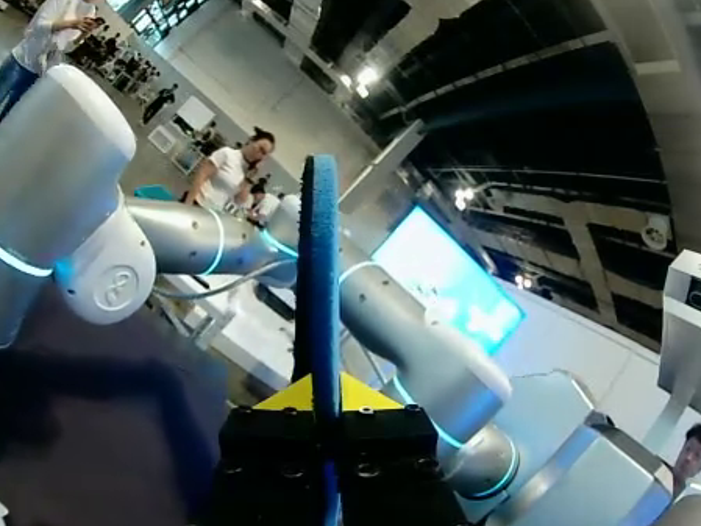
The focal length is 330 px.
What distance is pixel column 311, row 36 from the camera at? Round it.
661 cm.

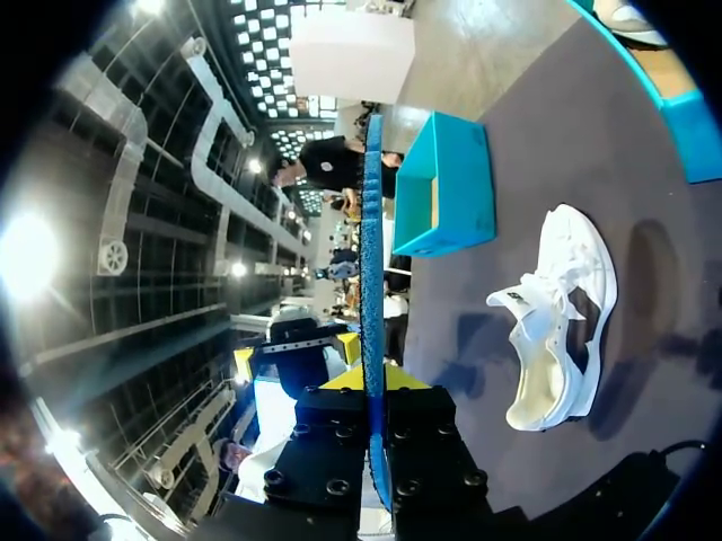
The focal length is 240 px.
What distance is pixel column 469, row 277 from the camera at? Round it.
55 cm.

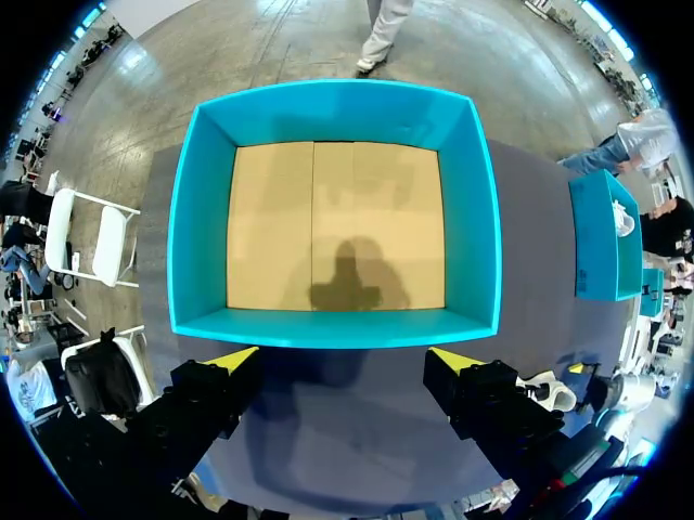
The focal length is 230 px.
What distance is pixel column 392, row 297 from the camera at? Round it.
34 cm.

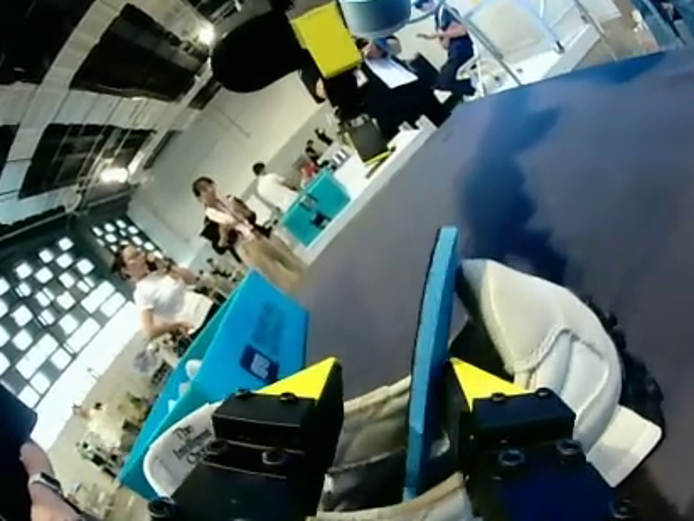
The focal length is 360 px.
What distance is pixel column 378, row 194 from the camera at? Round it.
95 cm.

